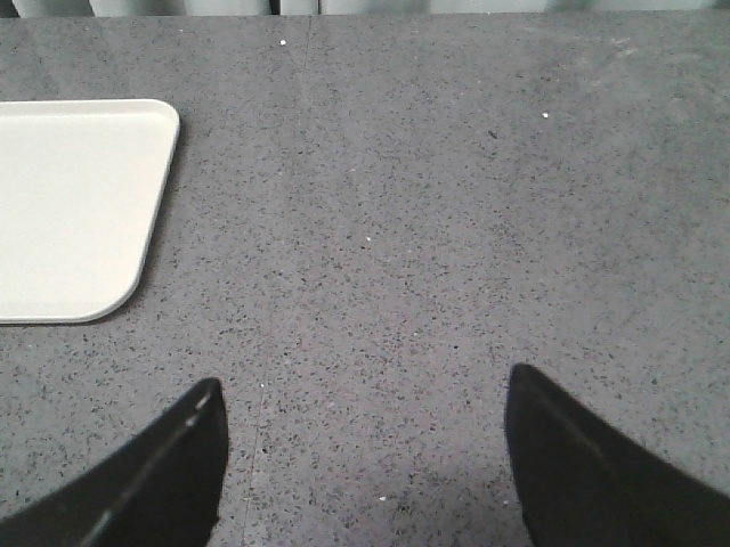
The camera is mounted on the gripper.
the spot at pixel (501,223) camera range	42 cm.
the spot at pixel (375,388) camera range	34 cm.
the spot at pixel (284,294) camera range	38 cm.
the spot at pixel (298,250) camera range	41 cm.
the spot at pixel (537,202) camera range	43 cm.
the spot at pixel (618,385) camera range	34 cm.
